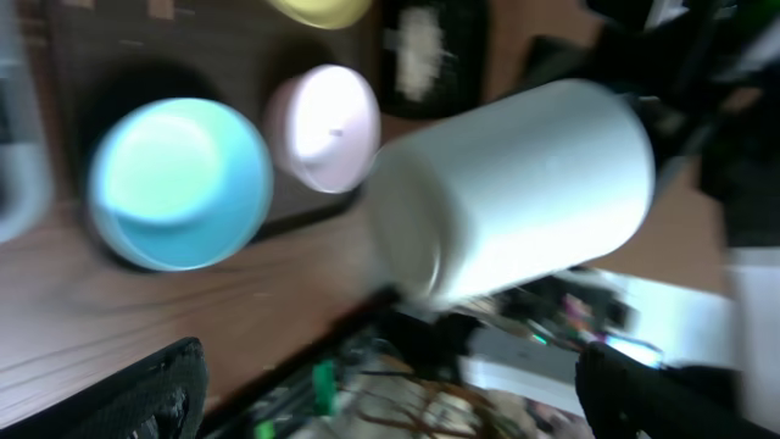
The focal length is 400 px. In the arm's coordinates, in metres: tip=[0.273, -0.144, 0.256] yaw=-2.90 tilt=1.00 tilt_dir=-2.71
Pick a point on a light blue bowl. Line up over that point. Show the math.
Light blue bowl: pixel (179, 187)
Going straight down, the gripper lands at: (19, 203)
Offset right in the picture ≈ 0.095 m
Offset up in the picture ≈ -0.006 m, ignoring height (the point only appears above the landing spot because of the viewpoint)
Picture right, in the arm's axes = (cos(yaw), sin(yaw)) = (cos(-2.90), sin(-2.90)) = (-0.971, -0.239)
Picture up, in the arm's axes = (-sin(yaw), cos(yaw)) = (0.239, -0.971)
Move = offset right × picture right + offset up × picture up = 0.095 × (-0.971, -0.239) + (-0.006) × (0.239, -0.971) = (-0.094, -0.017) m
New position = tip + move = (0.273, -0.144) + (-0.094, -0.017) = (0.179, -0.161) m
Length of the move = √((-0.094)² + (-0.017)²) = 0.096 m
Already lined up (within 0.02 m)? 0.096 ≥ 0.02, so no
